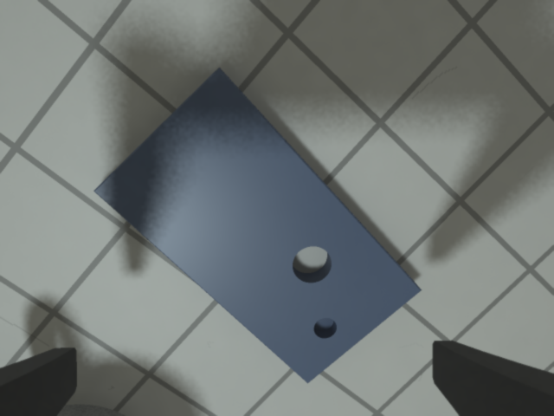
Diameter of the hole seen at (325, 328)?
0.01 metres
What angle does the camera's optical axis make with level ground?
73°
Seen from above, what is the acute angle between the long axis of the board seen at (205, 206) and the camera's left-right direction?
48°
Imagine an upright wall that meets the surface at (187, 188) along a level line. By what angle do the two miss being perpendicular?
0°
